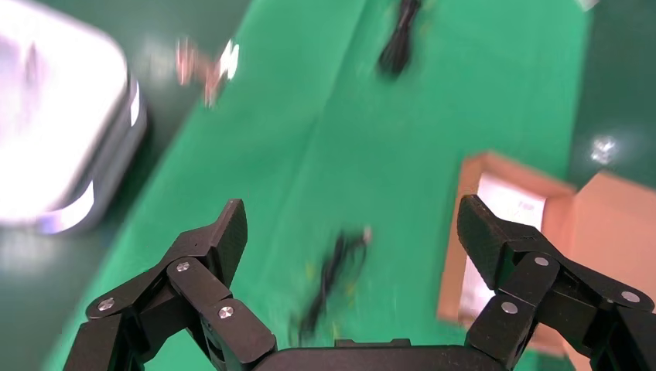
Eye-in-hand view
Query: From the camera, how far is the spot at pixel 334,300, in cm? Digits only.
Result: 41.9
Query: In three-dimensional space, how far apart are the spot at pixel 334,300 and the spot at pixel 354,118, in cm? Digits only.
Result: 24.5
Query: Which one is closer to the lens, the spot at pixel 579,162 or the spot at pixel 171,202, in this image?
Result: spot at pixel 171,202
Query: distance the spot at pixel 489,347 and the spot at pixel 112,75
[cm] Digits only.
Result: 43.4
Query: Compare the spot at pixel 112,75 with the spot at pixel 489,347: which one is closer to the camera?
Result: spot at pixel 489,347
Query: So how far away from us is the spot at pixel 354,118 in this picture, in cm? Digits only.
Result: 47.3
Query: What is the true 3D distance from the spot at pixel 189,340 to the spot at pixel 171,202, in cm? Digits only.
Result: 15.2
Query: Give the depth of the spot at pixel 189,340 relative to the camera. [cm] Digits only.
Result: 36.1
